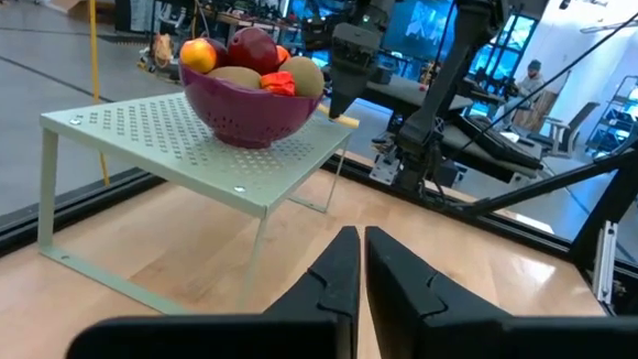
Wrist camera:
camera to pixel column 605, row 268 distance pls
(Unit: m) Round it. 0.62 m
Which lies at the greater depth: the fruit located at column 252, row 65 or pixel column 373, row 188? pixel column 373, row 188
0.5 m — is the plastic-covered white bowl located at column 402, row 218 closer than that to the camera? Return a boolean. I can't answer that: there isn't a plastic-covered white bowl in the photo.
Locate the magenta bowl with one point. column 248, row 111
